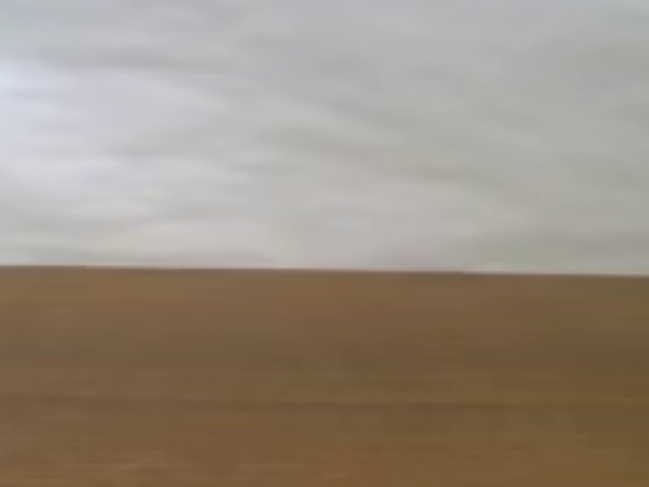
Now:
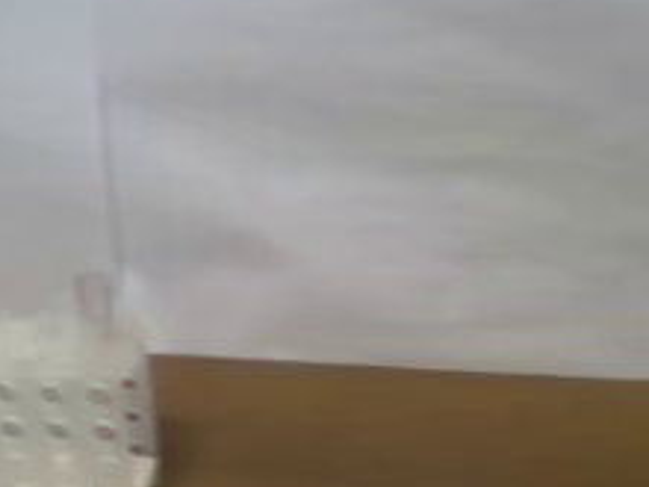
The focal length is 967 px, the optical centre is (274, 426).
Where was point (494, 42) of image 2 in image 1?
out of view
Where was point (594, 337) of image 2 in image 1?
[258, 229]
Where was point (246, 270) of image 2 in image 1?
out of view
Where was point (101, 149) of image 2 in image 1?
out of view
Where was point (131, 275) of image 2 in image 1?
out of view
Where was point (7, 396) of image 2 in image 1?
out of view
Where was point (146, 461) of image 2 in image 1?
out of view
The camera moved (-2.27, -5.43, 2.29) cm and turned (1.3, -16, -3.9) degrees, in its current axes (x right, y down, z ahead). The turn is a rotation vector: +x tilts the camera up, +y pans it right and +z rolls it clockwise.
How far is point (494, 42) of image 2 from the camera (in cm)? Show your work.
Same point in image 1: out of view, so can't triangulate
Depth by eye: about 50.3 cm
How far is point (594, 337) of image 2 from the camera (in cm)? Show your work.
Same point in image 1: (258, 229)
Lens distortion: small
Without the rotation = (258, 229) rotated by (-1.3, 16, 3.9) degrees = (547, 254)
Disparity in y = 254 - 337 = -83 px
Pixels from centre = 254 - 426 = -172 px
Depth = (focal length * move down - pixels from centre * move ahead) / disparity = (967 * (-5.43) - (-172) * 2.29) / (-83) = (-5250.81 - (-393.88)) / (-83) = -4856.93 / (-83) = 58.5 cm
